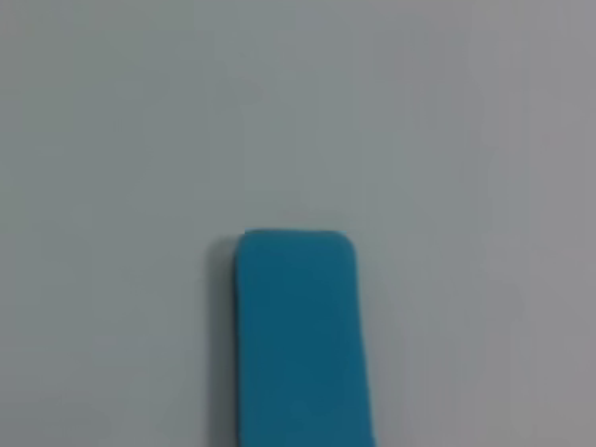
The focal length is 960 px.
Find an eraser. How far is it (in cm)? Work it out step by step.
Location: (304, 369)
Edge pixels: (236, 368), (366, 365)
Apparent size = √((366 − 236)² + (368 − 365)²) = 130 px
True size ≈ 4.7 cm
Depth = focal length × true size / apparent size = 960 × 4.7 / 130 = 34.7 cm
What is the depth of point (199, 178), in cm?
41.8
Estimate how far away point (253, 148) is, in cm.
42.9
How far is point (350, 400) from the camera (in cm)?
33.7
